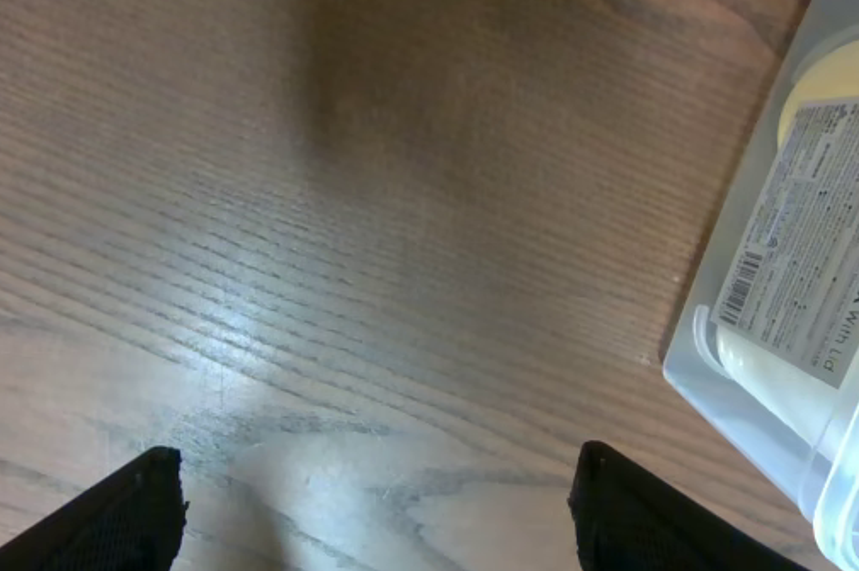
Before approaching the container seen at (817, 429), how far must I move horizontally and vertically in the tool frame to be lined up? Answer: 0.125 m right, 0.031 m down
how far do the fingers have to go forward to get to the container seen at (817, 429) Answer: 0.048 m
